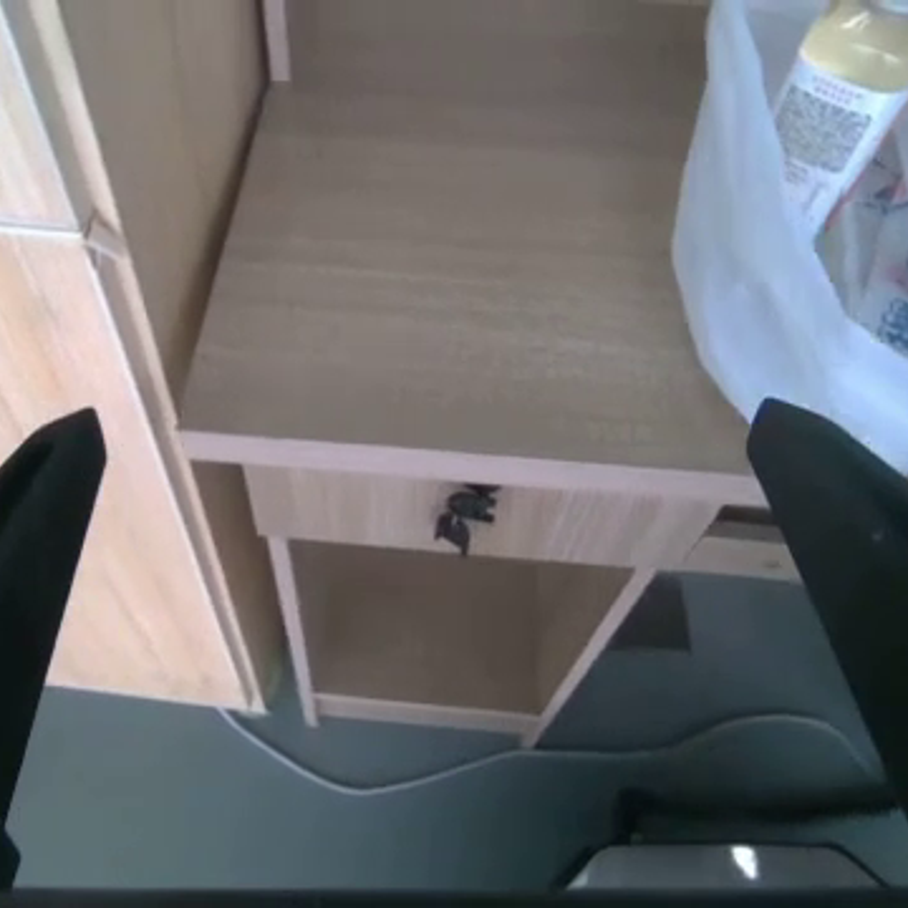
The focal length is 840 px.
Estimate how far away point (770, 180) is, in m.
0.415
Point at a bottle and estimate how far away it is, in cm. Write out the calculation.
Position in the image: (868, 46)
Edge pixels: (793, 73), (886, 128)
Apparent size = √((886 − 793)² + (128 − 73)²) = 108 px
True size ≈ 5.8 cm
Depth = focal length × true size / apparent size = 840 × 5.8 / 108 = 45.1 cm
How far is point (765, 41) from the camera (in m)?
0.525
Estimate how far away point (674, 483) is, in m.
0.464
